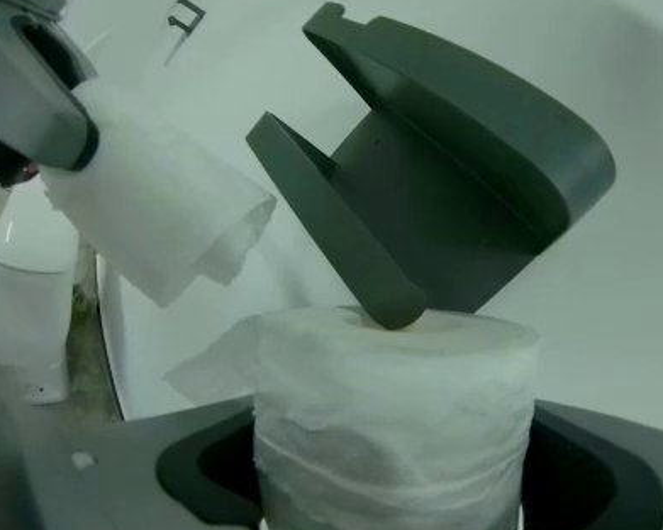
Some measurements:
Measured point to point, the spot at x=358, y=248 and the roll near x=394, y=473 are 2.8 inches apart.
The spot at x=436, y=192 appears at a camera distance of 6.0 inches.
The distance separating the spot at x=323, y=271 and the spot at x=635, y=341 is roughly 8.5 inches.
The roll near x=394, y=473 lies at roughly 1.6 inches from the camera.
From where the picture was taken, the spot at x=323, y=271 is about 8.1 inches away.
Along the camera's viewing axis, the spot at x=358, y=248 is 3.7 inches out.
